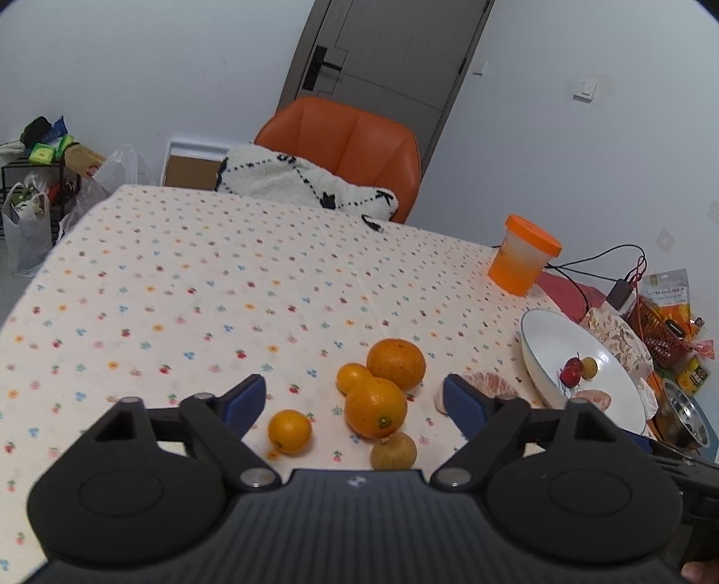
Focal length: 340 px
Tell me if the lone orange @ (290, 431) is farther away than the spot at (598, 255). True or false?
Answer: false
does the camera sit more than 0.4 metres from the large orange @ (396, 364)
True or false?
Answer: false
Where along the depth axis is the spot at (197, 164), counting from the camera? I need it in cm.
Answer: 133.1
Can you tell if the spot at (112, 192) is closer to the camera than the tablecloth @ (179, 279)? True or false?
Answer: false
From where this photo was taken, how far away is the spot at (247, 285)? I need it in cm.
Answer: 29.2
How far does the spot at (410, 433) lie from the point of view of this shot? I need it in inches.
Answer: 8.6
